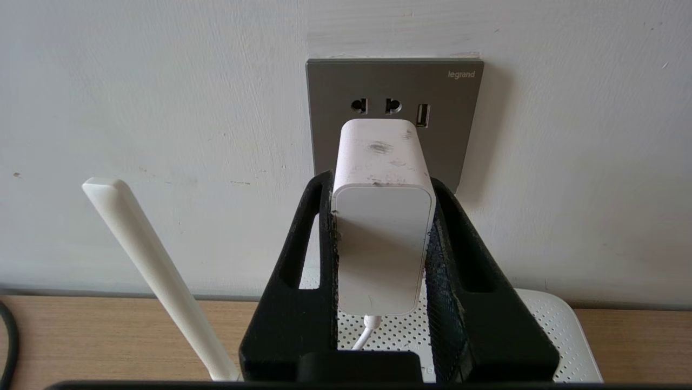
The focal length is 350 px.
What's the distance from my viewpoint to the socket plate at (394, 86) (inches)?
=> Roughly 6.6 in.
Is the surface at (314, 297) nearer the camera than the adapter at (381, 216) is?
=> Yes.
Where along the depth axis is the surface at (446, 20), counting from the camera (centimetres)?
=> Roughly 15.8 cm.
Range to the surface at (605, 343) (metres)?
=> Roughly 0.263 m.
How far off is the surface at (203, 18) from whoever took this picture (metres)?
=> Roughly 0.162 m.
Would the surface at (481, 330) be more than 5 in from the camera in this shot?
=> No.
